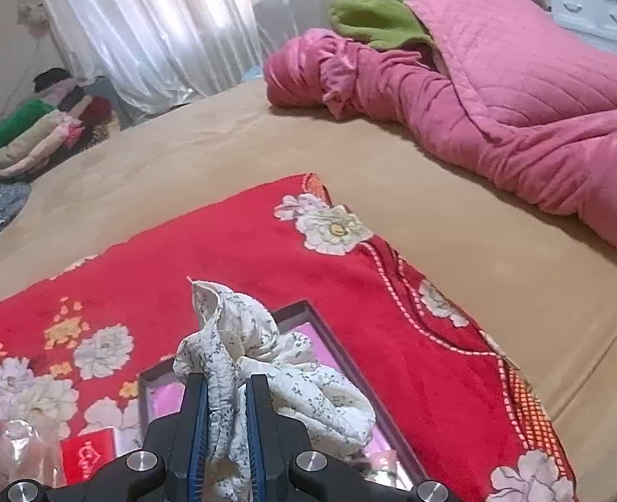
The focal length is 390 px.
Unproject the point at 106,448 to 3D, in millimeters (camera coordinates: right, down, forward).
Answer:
(-172, 175, 277)

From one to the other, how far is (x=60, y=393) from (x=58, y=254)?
476 millimetres

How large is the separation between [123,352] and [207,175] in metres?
0.538

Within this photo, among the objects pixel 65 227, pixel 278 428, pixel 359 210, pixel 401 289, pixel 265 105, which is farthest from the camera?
pixel 265 105

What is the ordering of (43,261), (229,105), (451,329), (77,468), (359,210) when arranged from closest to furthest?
(77,468) → (451,329) → (359,210) → (43,261) → (229,105)

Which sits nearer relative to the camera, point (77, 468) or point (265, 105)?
point (77, 468)

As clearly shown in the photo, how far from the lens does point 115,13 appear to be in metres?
2.066

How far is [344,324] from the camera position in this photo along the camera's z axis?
443 mm

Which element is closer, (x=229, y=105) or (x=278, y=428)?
(x=278, y=428)

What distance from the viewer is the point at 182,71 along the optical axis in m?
2.424

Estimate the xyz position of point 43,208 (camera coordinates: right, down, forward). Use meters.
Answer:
(-0.905, -0.167, 1.124)

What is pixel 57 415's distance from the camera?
0.408m

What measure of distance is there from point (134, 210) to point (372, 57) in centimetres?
70.1

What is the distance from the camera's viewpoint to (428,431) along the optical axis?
1.024ft

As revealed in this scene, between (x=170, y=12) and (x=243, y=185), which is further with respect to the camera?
(x=170, y=12)

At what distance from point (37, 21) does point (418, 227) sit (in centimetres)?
288.0

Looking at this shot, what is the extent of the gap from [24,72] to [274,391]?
9.675ft

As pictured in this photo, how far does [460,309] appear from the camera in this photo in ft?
1.335

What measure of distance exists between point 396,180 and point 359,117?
36.8cm

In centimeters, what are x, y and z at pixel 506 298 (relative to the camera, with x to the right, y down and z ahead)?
(24.2, 5.1, 42.5)

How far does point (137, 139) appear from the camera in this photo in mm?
1429

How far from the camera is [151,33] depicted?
222.3 cm

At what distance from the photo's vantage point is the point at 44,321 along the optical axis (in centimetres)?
58.0
